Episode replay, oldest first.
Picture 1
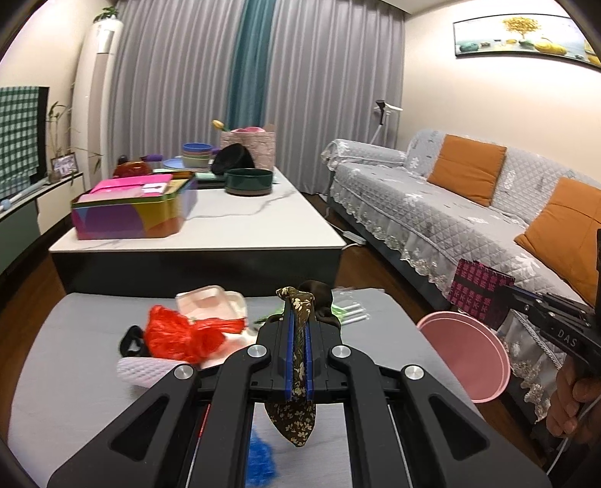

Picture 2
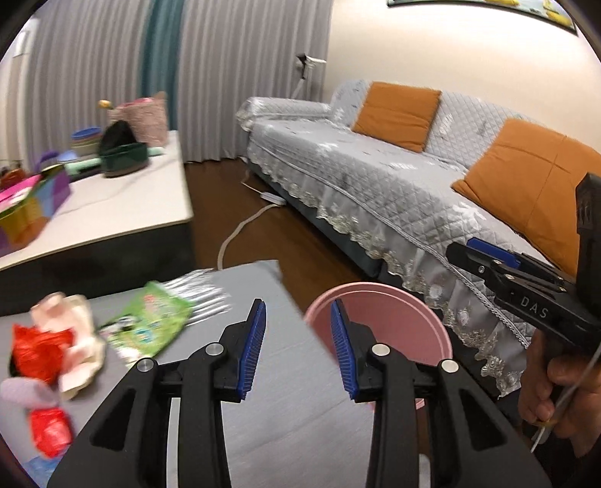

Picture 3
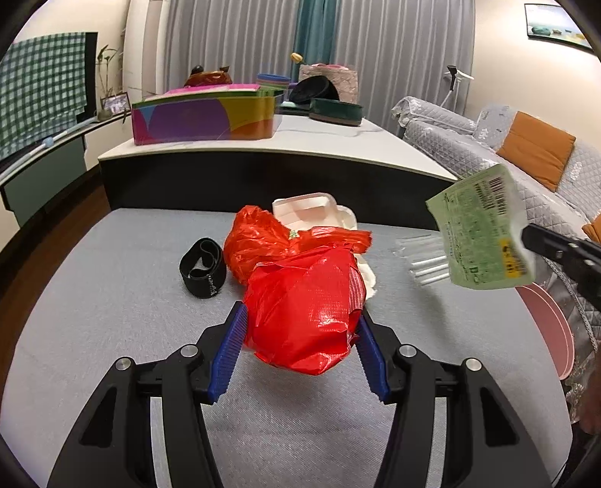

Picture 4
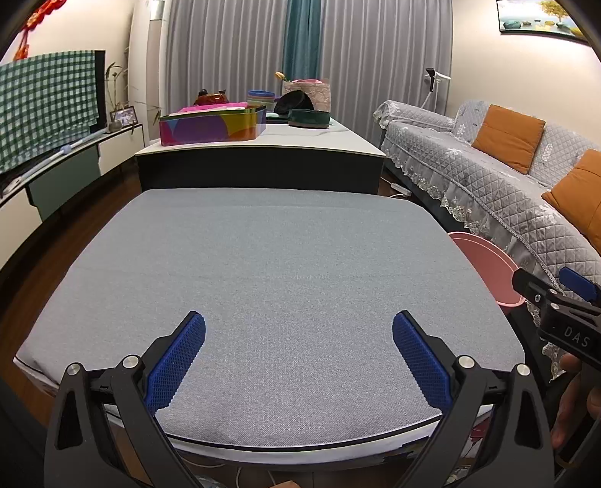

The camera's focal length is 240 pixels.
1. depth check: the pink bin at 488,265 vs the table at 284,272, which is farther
The pink bin
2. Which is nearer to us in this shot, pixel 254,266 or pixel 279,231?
Pixel 254,266
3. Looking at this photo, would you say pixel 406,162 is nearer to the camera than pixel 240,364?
No
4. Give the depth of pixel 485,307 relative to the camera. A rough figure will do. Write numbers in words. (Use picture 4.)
Ten inches
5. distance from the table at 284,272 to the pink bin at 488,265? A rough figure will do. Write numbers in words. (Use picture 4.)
Twenty-one inches
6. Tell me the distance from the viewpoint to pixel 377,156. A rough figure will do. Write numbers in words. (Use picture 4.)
Nineteen inches
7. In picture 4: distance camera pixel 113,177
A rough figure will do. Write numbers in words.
Fifty-eight inches
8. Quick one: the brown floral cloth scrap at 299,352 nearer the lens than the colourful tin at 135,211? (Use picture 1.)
Yes
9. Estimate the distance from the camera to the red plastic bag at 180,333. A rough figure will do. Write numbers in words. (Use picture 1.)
Ten inches
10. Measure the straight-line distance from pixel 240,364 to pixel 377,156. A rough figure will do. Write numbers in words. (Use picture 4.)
Eighteen inches
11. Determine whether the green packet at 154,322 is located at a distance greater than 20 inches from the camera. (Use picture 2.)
No
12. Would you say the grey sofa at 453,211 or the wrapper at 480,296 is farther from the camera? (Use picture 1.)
The grey sofa
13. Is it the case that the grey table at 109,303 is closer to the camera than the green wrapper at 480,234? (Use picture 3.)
No
